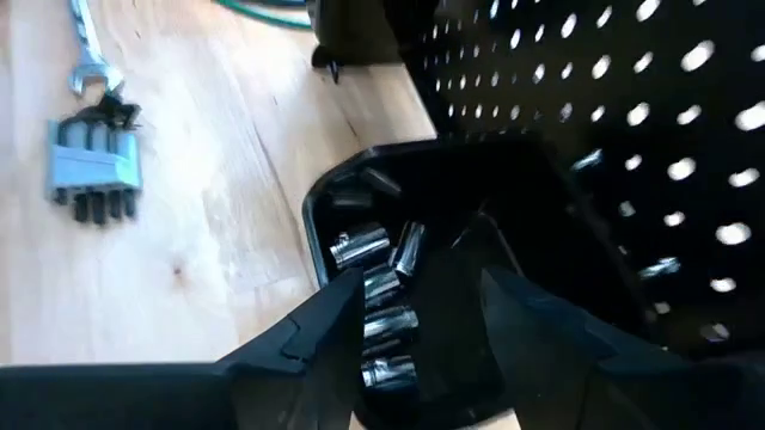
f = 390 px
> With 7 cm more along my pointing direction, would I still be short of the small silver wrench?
Yes
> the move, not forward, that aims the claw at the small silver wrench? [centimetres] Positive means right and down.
-21.0, -5.9
